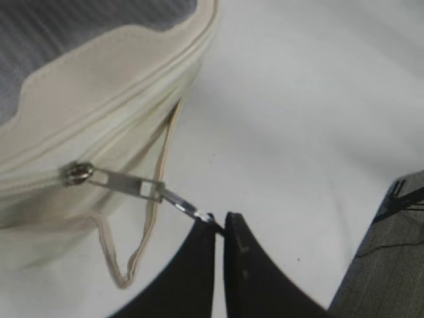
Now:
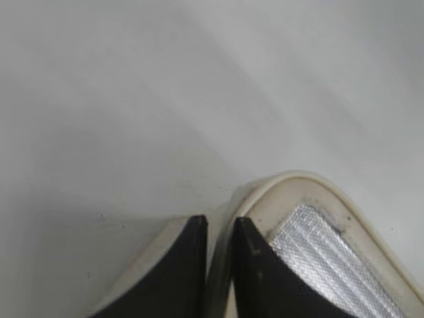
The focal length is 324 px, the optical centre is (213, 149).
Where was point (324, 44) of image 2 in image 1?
out of view
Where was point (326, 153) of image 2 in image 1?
out of view
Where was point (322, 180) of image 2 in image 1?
out of view
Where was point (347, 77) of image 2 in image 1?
out of view
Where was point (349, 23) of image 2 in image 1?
out of view
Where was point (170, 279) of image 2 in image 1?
on the gripper
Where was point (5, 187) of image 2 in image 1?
out of view
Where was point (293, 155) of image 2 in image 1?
out of view
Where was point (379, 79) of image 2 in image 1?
out of view
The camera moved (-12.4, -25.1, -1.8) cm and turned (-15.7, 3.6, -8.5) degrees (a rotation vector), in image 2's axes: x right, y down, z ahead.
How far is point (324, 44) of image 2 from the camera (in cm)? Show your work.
In image 1: out of view, so can't triangulate
Estimated depth ≈ 24.4 cm
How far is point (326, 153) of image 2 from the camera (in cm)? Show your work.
In image 1: out of view, so can't triangulate
Estimated depth ≈ 23.3 cm
